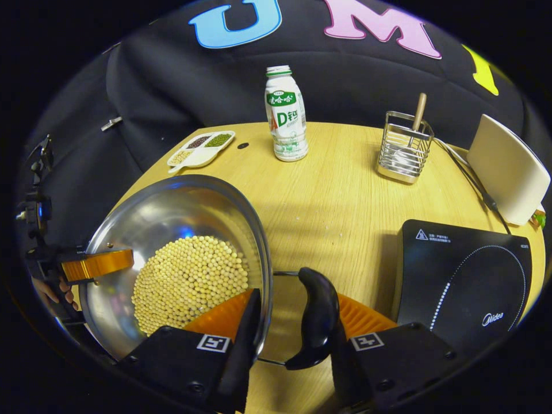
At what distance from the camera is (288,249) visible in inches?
8.39

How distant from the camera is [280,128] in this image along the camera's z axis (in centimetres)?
28.6

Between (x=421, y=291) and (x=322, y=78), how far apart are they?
63.3 centimetres

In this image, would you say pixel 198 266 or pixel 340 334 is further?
pixel 198 266

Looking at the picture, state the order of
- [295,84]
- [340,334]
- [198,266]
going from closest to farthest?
[340,334] → [198,266] → [295,84]

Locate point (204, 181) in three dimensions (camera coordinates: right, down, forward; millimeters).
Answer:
(-78, -31, 188)

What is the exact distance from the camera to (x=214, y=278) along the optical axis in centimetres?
18.8

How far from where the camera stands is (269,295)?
0.104m

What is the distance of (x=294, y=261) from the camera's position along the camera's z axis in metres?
0.200

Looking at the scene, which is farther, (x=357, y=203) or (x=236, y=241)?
(x=357, y=203)

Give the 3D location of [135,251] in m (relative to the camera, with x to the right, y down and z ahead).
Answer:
(-0.209, 0.072, 0.209)

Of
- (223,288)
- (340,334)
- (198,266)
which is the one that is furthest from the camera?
(198,266)

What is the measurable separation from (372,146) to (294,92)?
222mm

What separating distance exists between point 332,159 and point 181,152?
0.385 metres

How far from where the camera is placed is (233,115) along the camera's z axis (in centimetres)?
61.0

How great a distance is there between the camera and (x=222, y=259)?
205 mm

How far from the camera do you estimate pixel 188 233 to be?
9.09 inches

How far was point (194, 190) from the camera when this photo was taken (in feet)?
0.653

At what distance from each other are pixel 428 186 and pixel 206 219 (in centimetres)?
35.7

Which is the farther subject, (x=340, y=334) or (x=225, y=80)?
(x=225, y=80)

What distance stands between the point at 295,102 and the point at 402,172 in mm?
214

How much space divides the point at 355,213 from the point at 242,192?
0.179 m

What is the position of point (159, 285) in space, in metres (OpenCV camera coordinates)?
(-0.153, 0.113, 0.185)
